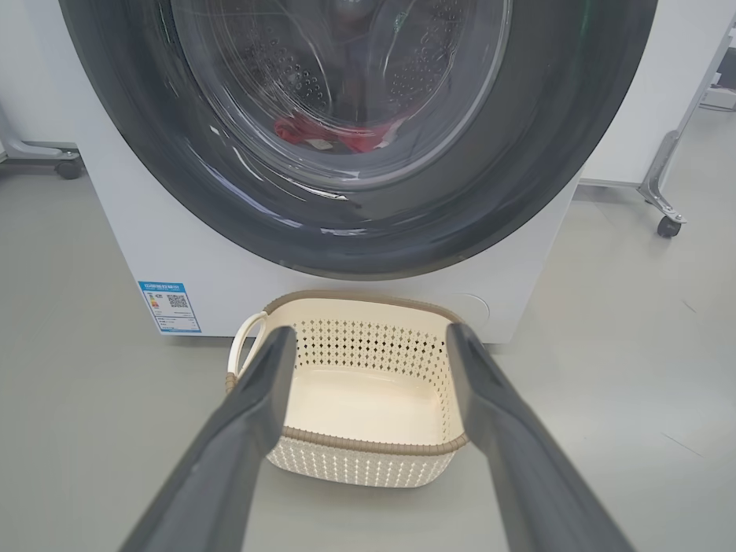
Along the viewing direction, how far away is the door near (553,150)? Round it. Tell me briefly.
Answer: The door near (553,150) lies at roughly 34 centimetres from the camera.
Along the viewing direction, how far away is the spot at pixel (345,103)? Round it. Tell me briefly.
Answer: The spot at pixel (345,103) lies at roughly 46 centimetres from the camera.
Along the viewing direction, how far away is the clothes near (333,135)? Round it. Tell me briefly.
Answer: The clothes near (333,135) lies at roughly 48 centimetres from the camera.
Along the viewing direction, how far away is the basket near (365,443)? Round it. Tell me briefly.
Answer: The basket near (365,443) lies at roughly 36 centimetres from the camera.
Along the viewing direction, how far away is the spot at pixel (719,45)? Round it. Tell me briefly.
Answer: The spot at pixel (719,45) lies at roughly 88 centimetres from the camera.
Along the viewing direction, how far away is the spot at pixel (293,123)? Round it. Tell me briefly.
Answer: The spot at pixel (293,123) lies at roughly 47 centimetres from the camera.
